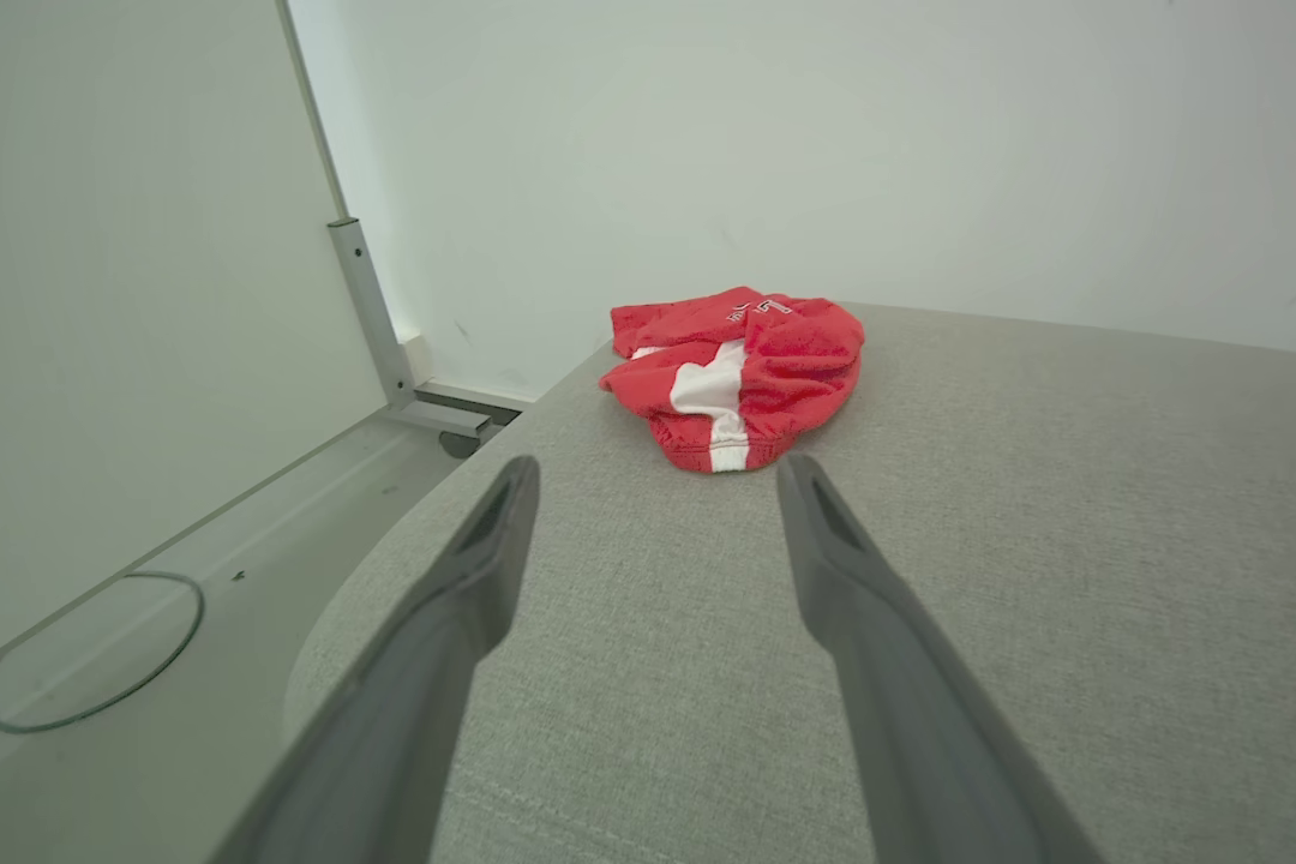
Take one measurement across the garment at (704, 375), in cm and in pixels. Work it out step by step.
True size ≈ 14.3 cm
Opposite edges: (624, 363), (846, 399)
Size in the image = √((846 − 624)² + (399 − 363)²) = 225 px
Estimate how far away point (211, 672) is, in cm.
67.3
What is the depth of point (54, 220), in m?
0.550
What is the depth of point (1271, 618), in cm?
21.6
